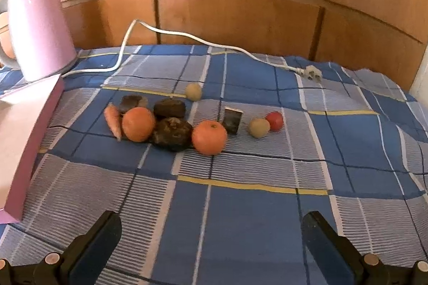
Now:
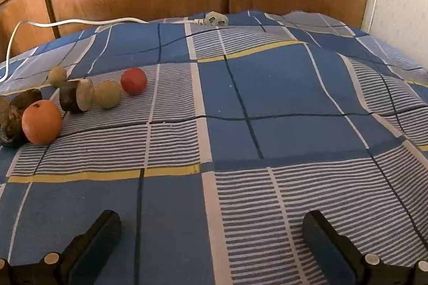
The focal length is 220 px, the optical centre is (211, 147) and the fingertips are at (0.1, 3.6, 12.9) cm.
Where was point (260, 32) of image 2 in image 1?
[347, 97]
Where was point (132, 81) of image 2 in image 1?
[275, 122]
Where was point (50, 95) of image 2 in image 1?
[189, 107]
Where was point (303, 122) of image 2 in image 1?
[373, 173]
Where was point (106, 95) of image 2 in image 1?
[261, 130]
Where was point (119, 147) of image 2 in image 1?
[277, 171]
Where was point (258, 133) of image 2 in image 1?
[351, 176]
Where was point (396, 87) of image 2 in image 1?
[427, 155]
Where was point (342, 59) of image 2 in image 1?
[398, 130]
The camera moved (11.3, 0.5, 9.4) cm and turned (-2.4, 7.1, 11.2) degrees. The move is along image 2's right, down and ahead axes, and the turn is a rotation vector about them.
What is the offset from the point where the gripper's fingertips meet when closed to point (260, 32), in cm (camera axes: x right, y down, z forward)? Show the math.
Match in image 1: (347, 97)
Lens distortion: too large to triangulate
Estimated depth ~ 24.0 cm
Right of the camera ~ 6.0 cm
Down from the camera ~ -14.1 cm
Offset = (right, down, depth) - fingertips = (6.0, -14.1, 24.0) - (0.1, 3.6, 12.9) = (5.9, -17.7, 11.1) cm
Between the fingers? no
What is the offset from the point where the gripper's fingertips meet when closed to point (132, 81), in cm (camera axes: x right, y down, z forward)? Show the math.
Match in image 1: (275, 122)
Lens distortion: too large to triangulate
Estimated depth ~ 18.6 cm
Right of the camera ~ -7.3 cm
Down from the camera ~ -6.0 cm
Offset = (right, down, depth) - fingertips = (-7.3, -6.0, 18.6) - (0.1, 3.6, 12.9) = (-7.4, -9.6, 5.7) cm
Between the fingers? no
